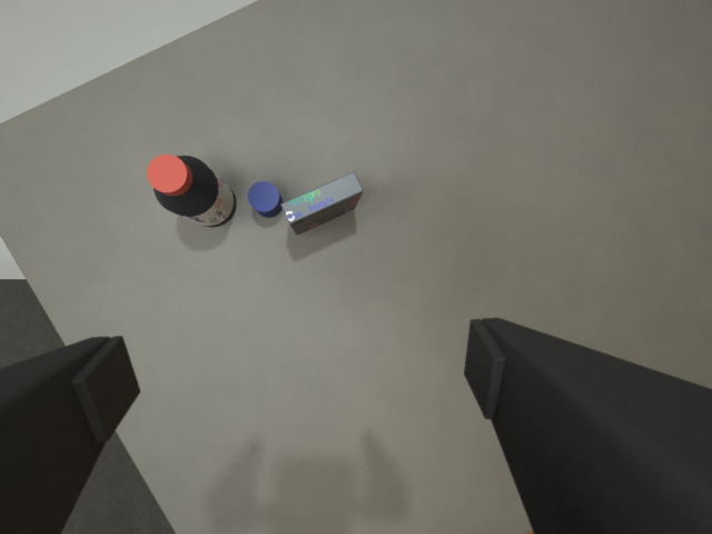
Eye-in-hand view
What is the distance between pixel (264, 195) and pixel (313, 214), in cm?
7.9 cm
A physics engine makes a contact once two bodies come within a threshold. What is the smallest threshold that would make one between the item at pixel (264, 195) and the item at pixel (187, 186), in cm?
1.9 cm
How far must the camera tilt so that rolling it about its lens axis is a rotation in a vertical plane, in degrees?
85 deg
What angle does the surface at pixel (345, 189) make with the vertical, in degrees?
90 deg
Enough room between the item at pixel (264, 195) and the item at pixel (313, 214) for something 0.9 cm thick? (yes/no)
yes
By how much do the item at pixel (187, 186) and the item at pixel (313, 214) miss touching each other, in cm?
6.0 cm
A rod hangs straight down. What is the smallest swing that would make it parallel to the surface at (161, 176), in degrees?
90 deg
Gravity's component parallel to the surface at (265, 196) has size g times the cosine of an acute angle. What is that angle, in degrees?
90 deg
